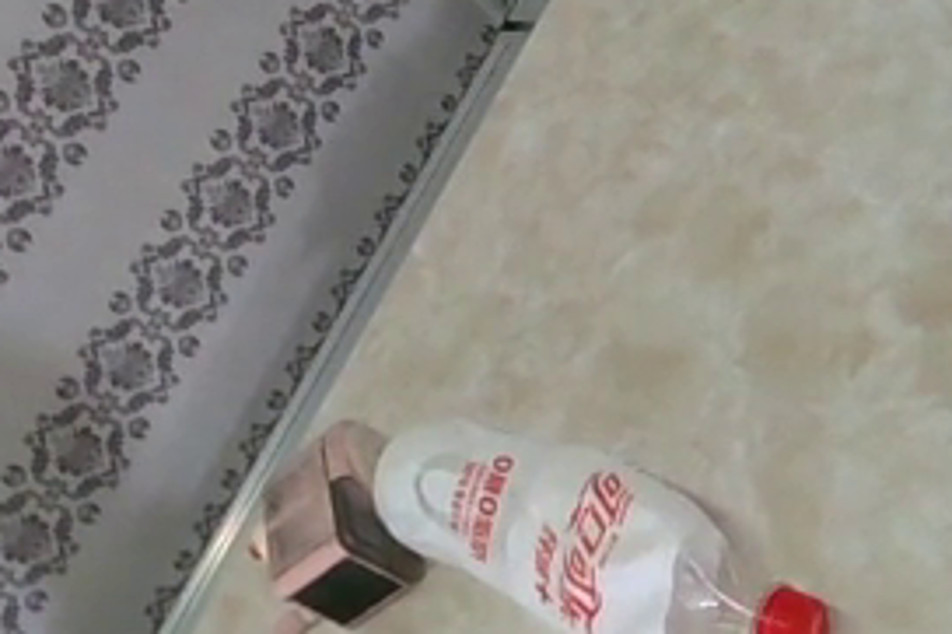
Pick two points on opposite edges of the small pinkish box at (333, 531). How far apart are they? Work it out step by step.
Real span: about 8.8 cm
Edges: (307, 447), (360, 617)
Apparent span = sqrt((360 - 307)^2 + (617 - 447)^2) = 178 px
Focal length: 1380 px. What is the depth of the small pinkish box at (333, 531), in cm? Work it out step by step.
Depth = focal length * real span / apparent span = 1380 * 8.8 / 178 = 68.2 cm
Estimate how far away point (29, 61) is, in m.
0.79
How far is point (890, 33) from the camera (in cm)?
67.0
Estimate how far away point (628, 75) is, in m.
0.79
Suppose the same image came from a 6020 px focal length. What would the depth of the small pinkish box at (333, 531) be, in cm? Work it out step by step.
Depth = focal length * real span / apparent span = 6020 * 8.8 / 178 = 297.6 cm
